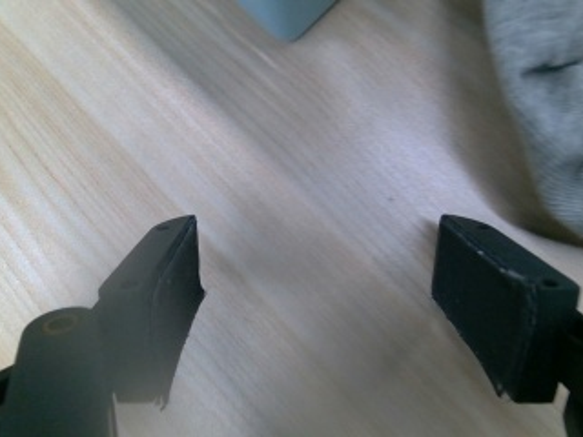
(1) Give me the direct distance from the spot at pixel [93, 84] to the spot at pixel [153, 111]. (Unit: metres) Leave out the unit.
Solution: 0.024
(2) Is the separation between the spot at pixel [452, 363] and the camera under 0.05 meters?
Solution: no
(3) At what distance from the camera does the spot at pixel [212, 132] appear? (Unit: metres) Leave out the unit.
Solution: 0.122
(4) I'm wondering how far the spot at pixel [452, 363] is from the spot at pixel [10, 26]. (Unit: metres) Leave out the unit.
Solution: 0.179
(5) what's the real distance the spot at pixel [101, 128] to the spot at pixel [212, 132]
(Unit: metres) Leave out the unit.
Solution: 0.038
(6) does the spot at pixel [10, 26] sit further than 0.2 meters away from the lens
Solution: no
